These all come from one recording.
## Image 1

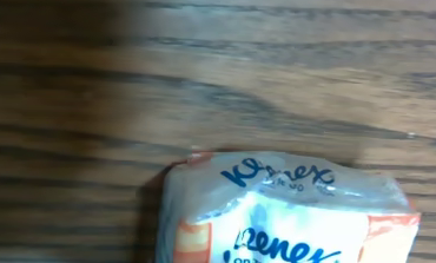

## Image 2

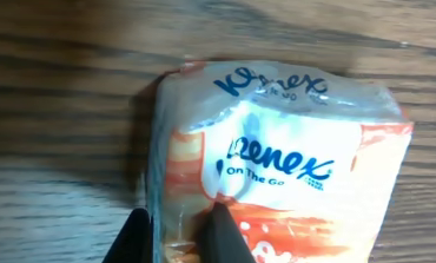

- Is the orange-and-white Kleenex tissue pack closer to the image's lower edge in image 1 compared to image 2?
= yes
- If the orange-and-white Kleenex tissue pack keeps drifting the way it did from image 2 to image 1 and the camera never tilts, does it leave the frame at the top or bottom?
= bottom
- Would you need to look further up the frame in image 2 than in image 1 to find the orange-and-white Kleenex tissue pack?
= yes
